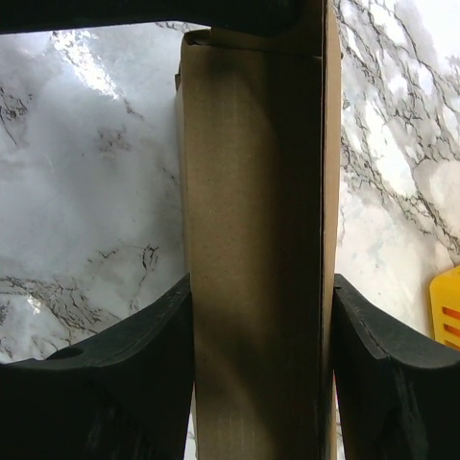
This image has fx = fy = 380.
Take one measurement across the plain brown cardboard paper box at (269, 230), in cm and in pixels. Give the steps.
Actual span ≈ 4.7 cm
Opposite edges: (184, 230), (335, 230)
Apparent span = 335 − 184 = 151 px
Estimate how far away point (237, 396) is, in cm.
12.6
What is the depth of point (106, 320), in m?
0.193
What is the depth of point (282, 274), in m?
0.116
